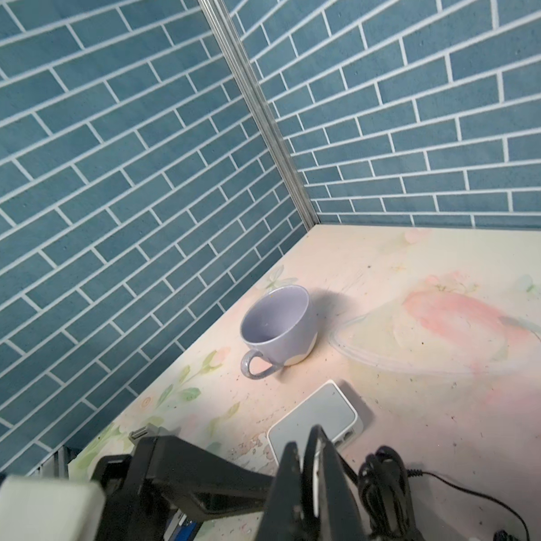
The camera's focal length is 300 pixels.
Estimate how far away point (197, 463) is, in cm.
15.0
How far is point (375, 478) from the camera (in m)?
0.280
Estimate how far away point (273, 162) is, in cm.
80.1
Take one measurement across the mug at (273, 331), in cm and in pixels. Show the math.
Physical size ~ 11.4 cm
Edge pixels: (246, 343), (314, 313)
Size in the image = sqrt((314 - 246)**2 + (343 - 313)**2) = 74 px
